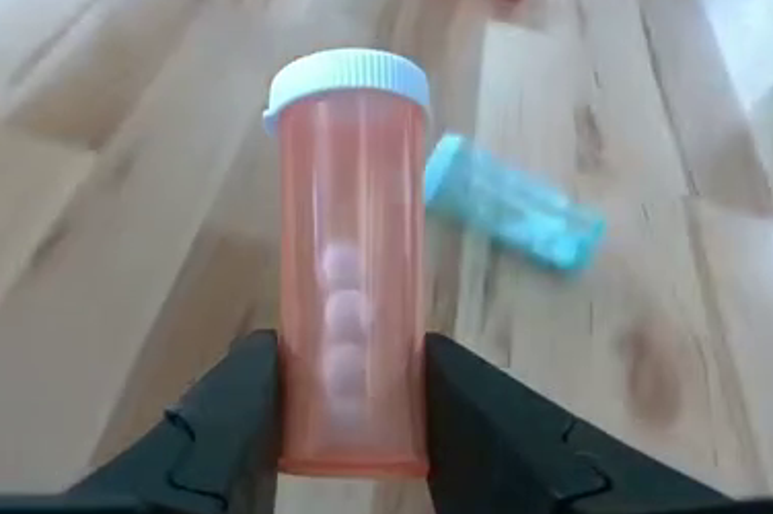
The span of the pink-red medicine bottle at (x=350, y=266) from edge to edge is 0.9 inches.
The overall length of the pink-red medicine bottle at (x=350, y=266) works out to 2.6 inches.
